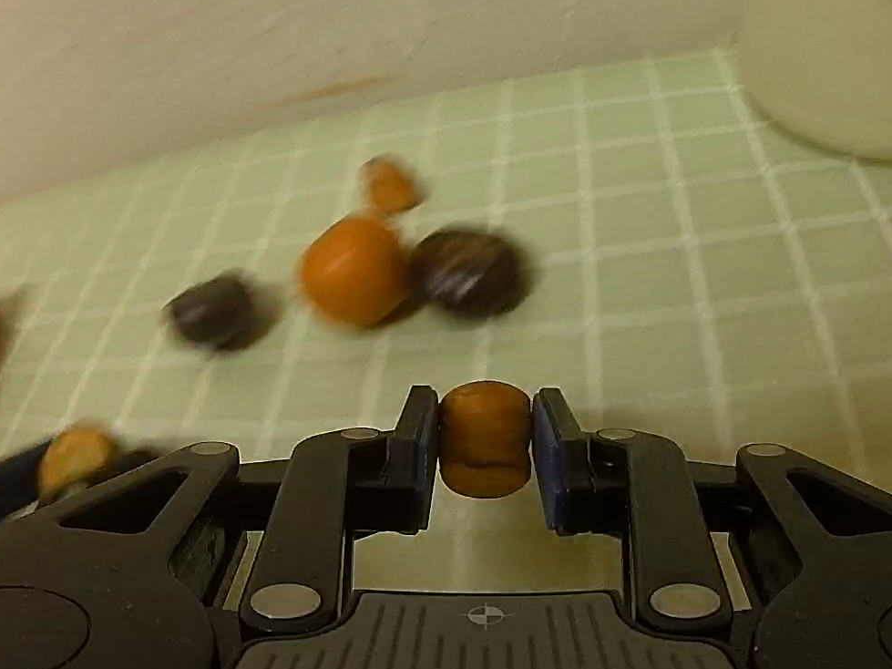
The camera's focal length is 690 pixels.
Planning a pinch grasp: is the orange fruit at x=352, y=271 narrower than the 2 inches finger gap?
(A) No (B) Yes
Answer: (B) Yes
